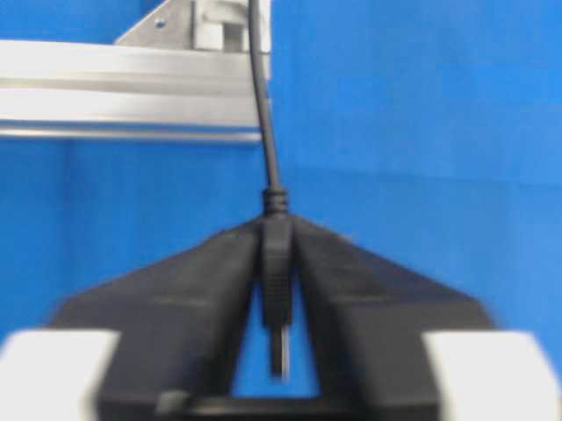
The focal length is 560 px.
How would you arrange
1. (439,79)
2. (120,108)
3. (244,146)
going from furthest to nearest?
(439,79)
(244,146)
(120,108)

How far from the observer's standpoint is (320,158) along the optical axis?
0.243 m

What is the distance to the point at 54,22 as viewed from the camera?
0.232m

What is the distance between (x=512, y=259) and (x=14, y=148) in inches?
8.50

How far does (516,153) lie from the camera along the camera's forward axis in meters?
0.259

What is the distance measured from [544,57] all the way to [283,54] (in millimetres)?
131

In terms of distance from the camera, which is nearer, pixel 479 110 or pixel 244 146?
pixel 244 146

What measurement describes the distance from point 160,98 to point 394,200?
109 millimetres

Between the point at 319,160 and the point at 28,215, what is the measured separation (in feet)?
0.395

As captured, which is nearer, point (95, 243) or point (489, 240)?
point (95, 243)

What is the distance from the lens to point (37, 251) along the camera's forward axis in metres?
0.215

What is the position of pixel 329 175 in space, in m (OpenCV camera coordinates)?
(0.025, -0.013, 0.242)

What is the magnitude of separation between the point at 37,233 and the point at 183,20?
0.100m

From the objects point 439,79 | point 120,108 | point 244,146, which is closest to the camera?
point 120,108

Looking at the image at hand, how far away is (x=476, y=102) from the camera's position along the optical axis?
0.261 m

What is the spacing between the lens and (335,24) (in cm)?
25.5

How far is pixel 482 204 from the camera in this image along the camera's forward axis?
0.824 feet

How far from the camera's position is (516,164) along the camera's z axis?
258 mm

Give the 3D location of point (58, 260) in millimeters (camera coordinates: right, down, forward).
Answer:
(-82, 21, 216)

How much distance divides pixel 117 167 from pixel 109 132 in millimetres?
16

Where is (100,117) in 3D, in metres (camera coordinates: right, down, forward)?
(-0.063, -0.033, 0.207)

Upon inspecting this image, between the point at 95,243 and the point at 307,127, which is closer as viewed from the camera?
the point at 95,243

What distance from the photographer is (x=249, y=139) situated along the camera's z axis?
0.747 feet
